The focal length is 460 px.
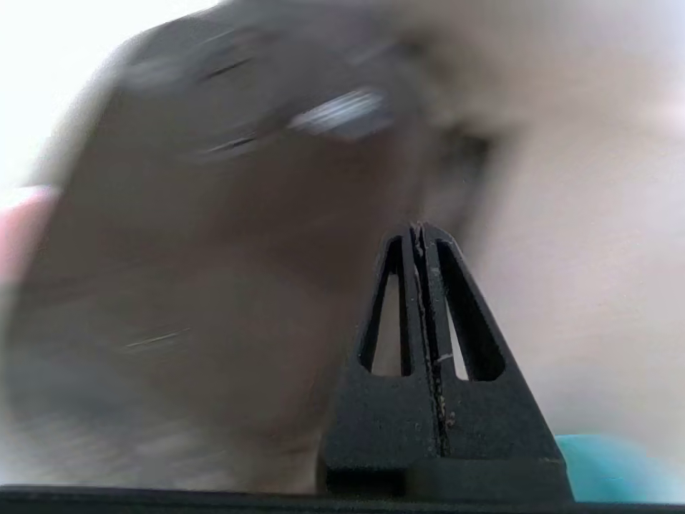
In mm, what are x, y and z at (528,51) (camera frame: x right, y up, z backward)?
(160, 177, -387)

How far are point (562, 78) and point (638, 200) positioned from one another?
12.5 centimetres

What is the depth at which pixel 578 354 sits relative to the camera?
357 millimetres

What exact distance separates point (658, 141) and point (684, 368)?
0.19m

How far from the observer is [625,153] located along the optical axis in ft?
1.27

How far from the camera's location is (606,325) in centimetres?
35.7

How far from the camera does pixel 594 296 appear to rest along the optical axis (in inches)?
14.40

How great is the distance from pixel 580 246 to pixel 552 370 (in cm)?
10.7

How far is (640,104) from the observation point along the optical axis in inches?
15.08

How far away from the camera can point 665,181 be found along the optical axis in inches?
14.70

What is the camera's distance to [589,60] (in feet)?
1.22

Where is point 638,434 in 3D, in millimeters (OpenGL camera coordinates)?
(220, -132, -327)

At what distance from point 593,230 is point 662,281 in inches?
2.59

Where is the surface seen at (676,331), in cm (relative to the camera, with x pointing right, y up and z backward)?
(26.0, -5.8, -34.1)

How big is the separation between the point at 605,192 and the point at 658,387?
0.16 meters

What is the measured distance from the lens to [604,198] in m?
0.38

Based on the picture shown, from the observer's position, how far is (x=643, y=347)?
13.55 inches

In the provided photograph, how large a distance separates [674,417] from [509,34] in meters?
0.33
